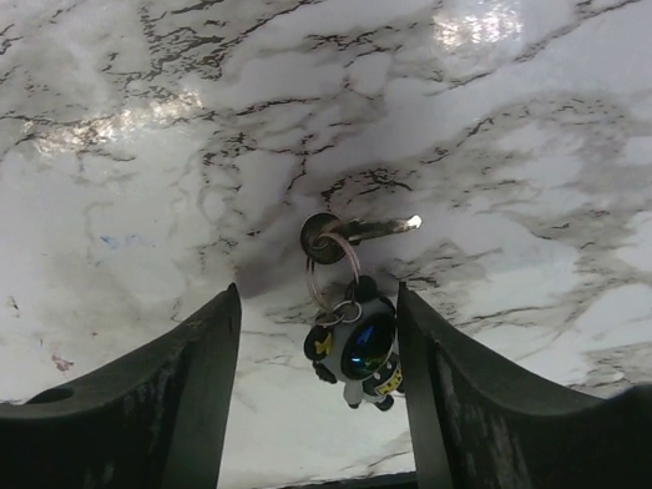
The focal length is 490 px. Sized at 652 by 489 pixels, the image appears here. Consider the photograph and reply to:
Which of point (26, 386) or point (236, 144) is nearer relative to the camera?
point (236, 144)

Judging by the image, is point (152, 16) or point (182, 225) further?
point (182, 225)

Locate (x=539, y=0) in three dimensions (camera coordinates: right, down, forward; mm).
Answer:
(46, -53, 104)

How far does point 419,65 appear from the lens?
112 mm

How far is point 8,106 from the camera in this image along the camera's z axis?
118mm

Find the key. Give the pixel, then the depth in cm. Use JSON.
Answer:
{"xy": [365, 231], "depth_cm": 14.2}

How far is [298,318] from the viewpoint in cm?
16.4

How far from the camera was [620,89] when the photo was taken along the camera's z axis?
0.116 m

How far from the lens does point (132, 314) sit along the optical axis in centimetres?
16.3

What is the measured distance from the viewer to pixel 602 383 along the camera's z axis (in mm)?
188

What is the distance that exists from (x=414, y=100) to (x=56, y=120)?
0.088 meters

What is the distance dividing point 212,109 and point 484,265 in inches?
3.60

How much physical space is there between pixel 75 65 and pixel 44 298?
81mm

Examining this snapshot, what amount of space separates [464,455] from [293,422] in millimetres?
141

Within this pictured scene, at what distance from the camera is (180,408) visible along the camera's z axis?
92 mm

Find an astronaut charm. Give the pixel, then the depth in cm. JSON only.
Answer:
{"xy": [359, 353], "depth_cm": 14.4}

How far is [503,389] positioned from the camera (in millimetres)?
74

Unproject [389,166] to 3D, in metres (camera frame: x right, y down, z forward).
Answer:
(0.017, -0.021, 0.129)
